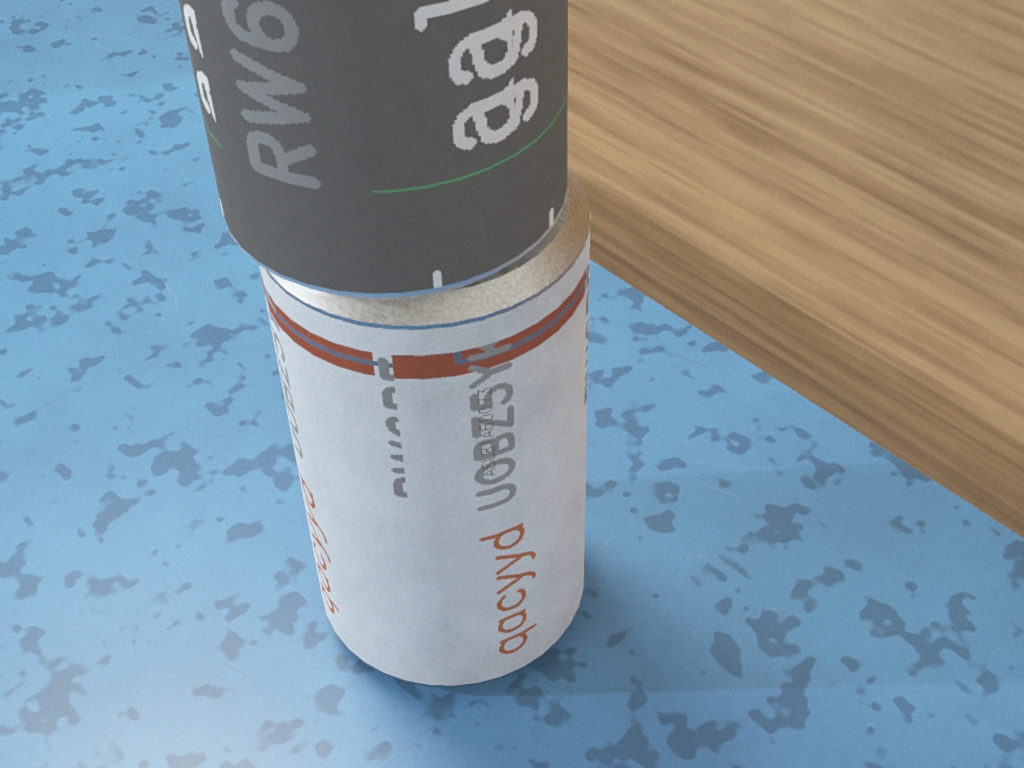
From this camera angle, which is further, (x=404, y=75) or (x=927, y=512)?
(x=927, y=512)

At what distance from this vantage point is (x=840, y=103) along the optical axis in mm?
417

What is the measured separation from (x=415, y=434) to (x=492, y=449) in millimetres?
17

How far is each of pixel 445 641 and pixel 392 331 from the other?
0.094m

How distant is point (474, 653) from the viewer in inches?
12.76

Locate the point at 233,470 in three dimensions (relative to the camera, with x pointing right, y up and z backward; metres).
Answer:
(-0.077, -0.024, -0.390)

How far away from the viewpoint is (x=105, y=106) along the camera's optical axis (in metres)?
0.526

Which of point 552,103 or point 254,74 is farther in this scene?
point 552,103

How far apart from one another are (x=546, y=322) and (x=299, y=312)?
0.152 feet

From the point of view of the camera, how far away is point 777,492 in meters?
0.380

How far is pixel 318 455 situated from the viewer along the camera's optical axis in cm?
29.2

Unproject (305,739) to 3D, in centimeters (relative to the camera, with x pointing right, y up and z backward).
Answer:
(-4.8, -8.3, -32.8)

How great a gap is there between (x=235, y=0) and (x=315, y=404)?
0.091 metres

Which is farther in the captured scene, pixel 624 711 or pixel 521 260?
pixel 624 711

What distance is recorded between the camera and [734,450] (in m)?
0.391

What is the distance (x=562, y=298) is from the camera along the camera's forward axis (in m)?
0.268

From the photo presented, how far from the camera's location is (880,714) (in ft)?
1.080
